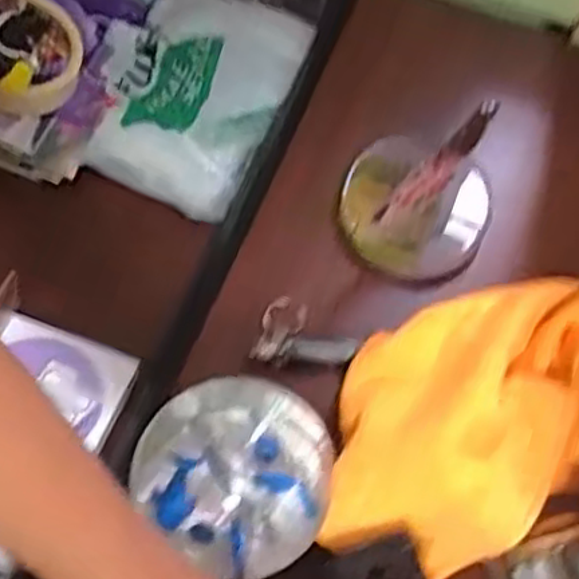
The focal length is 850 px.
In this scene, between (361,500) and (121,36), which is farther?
(121,36)

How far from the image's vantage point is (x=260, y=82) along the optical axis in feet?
2.08

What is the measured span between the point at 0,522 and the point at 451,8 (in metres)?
0.51

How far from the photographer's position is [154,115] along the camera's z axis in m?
0.61

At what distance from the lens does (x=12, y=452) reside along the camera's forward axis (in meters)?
0.32

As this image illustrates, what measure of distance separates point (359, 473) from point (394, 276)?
162 mm

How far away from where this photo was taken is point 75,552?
324 millimetres

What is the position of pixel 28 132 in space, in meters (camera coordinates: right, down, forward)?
(-0.188, -0.113, 0.623)

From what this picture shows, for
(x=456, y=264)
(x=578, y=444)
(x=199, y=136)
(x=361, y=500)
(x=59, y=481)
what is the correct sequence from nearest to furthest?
(x=59, y=481) < (x=361, y=500) < (x=578, y=444) < (x=456, y=264) < (x=199, y=136)

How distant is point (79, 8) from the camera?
664 millimetres

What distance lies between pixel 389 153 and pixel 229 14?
0.622 ft

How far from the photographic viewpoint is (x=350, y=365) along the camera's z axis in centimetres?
49.7

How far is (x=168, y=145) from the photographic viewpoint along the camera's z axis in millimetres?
614

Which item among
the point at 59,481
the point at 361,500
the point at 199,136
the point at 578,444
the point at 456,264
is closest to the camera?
the point at 59,481

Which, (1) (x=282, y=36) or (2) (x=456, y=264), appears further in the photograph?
(1) (x=282, y=36)

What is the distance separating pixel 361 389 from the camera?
475 mm

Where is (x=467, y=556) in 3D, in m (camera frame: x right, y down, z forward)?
(0.094, 0.142, 0.443)

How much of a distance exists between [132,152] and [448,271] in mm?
244

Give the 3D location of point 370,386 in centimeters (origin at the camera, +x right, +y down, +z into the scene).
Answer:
(4.5, 5.5, 47.4)

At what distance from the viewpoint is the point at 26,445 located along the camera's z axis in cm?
31.7

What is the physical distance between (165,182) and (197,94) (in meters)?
0.07

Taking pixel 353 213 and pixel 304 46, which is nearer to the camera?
pixel 353 213

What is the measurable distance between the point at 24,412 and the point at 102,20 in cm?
42.0
